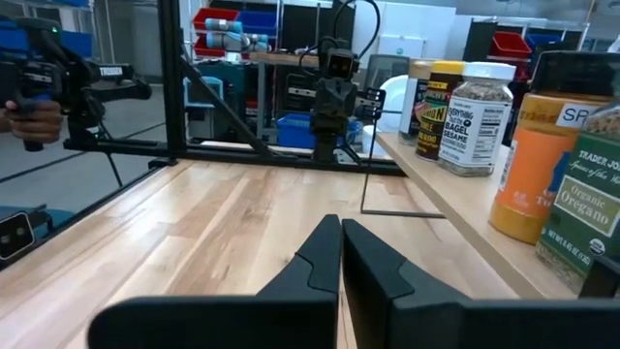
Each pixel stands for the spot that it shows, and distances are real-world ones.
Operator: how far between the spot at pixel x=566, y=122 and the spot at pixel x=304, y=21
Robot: 362.4cm
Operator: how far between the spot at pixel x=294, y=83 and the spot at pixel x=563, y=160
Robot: 47.5cm
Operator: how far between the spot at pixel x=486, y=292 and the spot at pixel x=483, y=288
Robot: 0.6cm
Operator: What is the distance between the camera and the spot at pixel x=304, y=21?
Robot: 338.8cm
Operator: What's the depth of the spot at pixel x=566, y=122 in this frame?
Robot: 16.8cm
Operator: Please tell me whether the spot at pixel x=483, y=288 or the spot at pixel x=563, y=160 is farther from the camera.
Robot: the spot at pixel x=483, y=288
